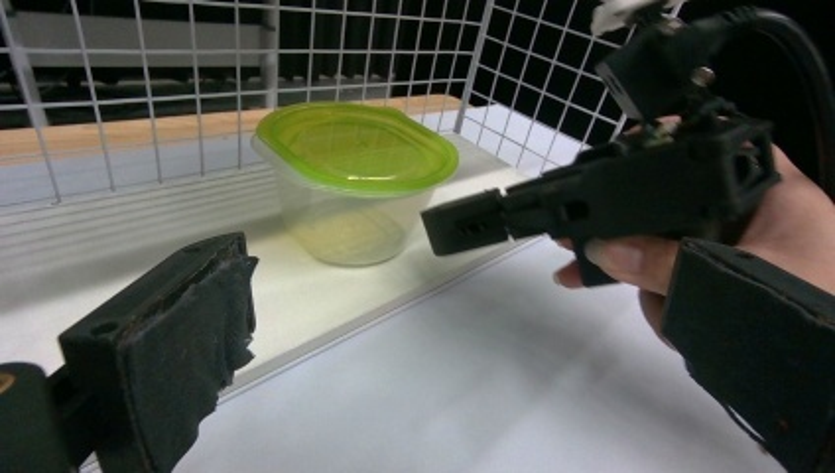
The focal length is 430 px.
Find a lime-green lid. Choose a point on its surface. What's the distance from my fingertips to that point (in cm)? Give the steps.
Where the fingertips would meet: at (456, 261), depth ≈ 11.2 cm
Lime-green lid: at (355, 148), depth ≈ 23.9 cm
Ahead = object depth - fingertip depth = 23.9 - 11.2 = 12.7 cm
Right of the fingertips ≈ -4.4 cm
Down from the fingertips ≈ -5.5 cm
Distance = √(ahead² + right² + down²) = √(12.7² + (-4.4)² + (-5.5)²) = 14.5 cm
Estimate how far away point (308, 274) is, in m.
0.23
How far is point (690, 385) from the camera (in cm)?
24.4
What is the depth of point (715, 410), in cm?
23.2
